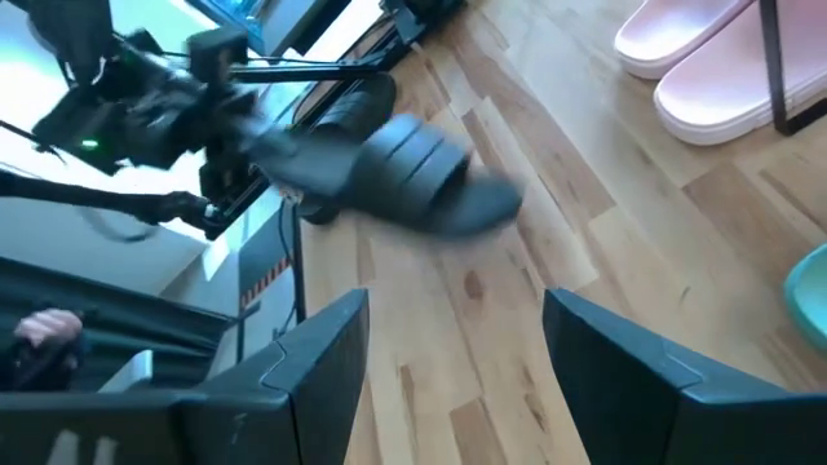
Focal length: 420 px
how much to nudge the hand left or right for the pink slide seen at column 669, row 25 Right: 209 millimeters
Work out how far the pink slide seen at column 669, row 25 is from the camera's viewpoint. 369 millimeters
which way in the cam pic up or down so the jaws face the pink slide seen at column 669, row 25 Up
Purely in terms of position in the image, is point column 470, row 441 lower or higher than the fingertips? Lower
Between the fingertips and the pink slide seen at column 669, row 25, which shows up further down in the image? The fingertips
